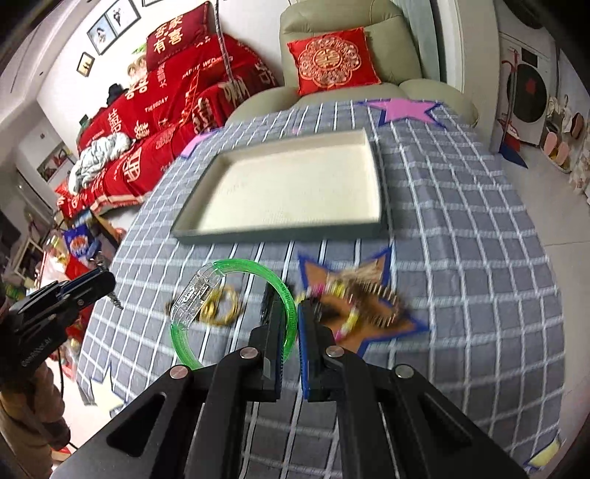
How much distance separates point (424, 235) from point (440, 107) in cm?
42.8

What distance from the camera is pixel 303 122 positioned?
0.457 metres

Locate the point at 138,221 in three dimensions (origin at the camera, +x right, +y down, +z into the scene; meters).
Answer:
(-0.343, -0.068, 0.432)

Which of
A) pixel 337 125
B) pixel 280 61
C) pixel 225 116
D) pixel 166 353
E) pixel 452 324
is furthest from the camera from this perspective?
pixel 280 61

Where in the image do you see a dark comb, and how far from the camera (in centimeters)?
(356, 294), 21.0 centimeters

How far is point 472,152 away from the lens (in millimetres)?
276

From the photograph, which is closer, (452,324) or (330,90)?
(452,324)

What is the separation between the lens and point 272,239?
0.898 feet

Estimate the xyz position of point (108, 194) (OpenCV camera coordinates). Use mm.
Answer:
(-1504, -476, 1404)

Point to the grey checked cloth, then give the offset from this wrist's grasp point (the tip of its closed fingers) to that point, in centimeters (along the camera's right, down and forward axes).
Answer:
[460, 220], offset (21.1, -7.5, 9.1)

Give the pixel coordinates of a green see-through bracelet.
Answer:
(236, 264)

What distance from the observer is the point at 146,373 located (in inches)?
8.82

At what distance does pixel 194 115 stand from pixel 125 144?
3.784ft

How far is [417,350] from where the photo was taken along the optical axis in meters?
0.165

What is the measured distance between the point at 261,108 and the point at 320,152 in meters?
0.607

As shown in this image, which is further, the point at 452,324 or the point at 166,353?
the point at 166,353

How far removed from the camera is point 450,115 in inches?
13.88

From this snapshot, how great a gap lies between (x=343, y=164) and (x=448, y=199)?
168mm

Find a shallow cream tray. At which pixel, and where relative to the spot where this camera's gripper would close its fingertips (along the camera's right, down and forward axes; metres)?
[277, 234], offset (-0.015, -0.056, 0.134)

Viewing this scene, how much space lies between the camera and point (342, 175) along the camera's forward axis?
1.034 ft

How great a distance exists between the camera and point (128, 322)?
281 millimetres
